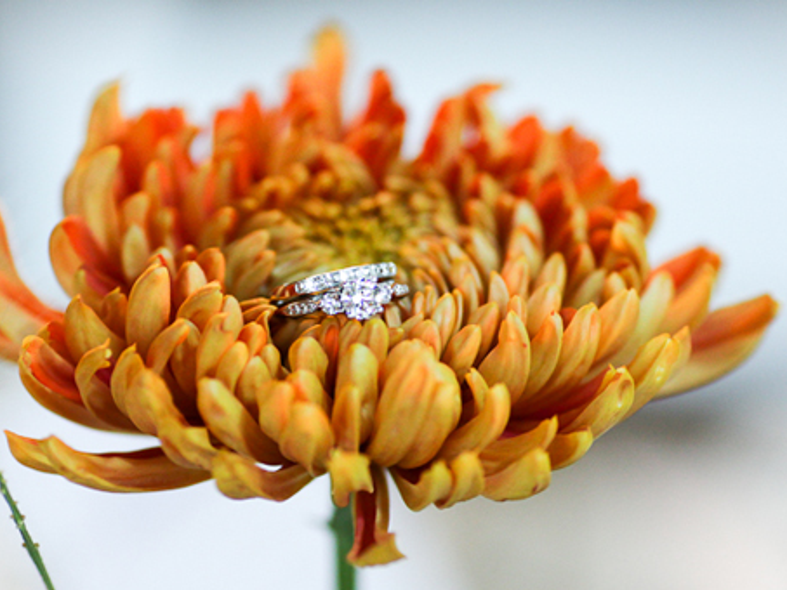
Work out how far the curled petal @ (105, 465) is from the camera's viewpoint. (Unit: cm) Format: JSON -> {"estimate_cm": 14.3}
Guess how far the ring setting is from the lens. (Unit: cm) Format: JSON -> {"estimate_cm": 15.5}
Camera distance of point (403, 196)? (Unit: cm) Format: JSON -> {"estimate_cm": 19.0}
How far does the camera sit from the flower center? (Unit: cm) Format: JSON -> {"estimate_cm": 18.4}
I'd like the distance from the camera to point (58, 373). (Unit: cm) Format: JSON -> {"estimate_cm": 14.8}
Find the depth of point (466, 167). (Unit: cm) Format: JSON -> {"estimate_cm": 18.7}
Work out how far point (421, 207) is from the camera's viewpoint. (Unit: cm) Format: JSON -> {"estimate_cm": 18.5}
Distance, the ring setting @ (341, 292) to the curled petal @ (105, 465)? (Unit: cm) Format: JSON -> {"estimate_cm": 3.6}
